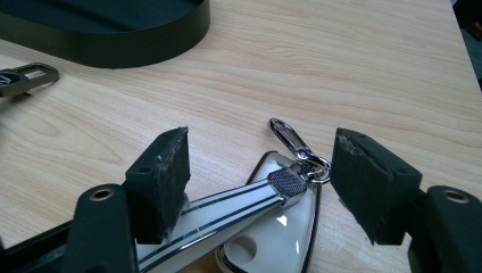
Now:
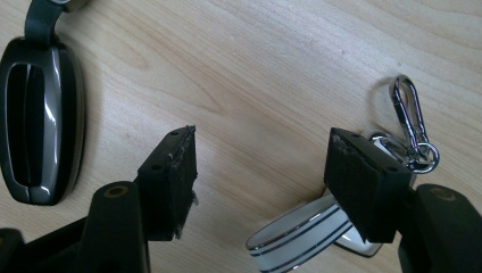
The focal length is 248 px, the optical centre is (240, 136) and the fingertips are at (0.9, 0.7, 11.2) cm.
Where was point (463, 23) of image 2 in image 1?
[310, 92]
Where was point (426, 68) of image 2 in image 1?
[295, 116]
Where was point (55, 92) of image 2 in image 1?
out of view
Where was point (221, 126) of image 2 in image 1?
[116, 174]
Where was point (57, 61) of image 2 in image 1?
out of view
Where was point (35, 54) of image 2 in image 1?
out of view
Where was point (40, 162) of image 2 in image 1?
out of view
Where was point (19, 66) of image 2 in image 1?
out of view
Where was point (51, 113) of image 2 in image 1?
out of view
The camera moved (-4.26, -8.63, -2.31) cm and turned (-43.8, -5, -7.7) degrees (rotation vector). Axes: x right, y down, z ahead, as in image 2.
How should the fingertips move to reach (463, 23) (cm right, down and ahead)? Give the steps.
Same point in image 1: (310, 92)
Lens distortion: small
Without the rotation = (310, 92) rotated by (43.8, 5, 7.7) degrees = (418, -188)
Parallax in y = -188 - 23 = -211 px
Pixels from centre = -188 - 136 = -324 px
Depth = (focal length * move down - pixels from centre * move ahead) / parallax = (248 * (-8.63) - (-324) * (-2.31)) / (-211) = (-2140.24 - 748.44) / (-211) = -2888.68 / (-211) = 13.7 cm
Right of the camera = (x - centre x) * depth / focal length = (463 - 240) * 13.7 / 248 = 12.3 cm
Down from the camera = (y - centre y) * depth / focal length = (23 - 136) * 13.7 / 248 = -6.2 cm
From the fingertips = (right, down, depth) - fingertips = (12.3, -6.2, 13.7) - (0.9, 0.7, 11.2) = (11.4, -6.9, 2.5) cm
Would closing now pinch that exact spot? no
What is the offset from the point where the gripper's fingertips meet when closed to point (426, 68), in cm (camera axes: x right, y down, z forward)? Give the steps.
Same point in image 1: (295, 116)
Lens distortion: small
Without the rotation = (295, 116) rotated by (43.8, 5, 7.7) degrees = (374, -131)
Parallax in y = -131 - 68 = -199 px
Pixels from centre = -131 - 136 = -267 px
Depth = (focal length * move down - pixels from centre * move ahead) / parallax = (248 * (-8.63) - (-267) * (-2.31)) / (-199) = (-2140.24 - 616.77) / (-199) = -2757.01 / (-199) = 13.9 cm
Right of the camera ≈ 10.6 cm
Down from the camera ≈ -3.8 cm
From the fingertips = (right, down, depth) - fingertips = (10.6, -3.8, 13.9) - (0.9, 0.7, 11.2) = (9.7, -4.5, 2.7) cm
Would closing now pinch that exact spot? no
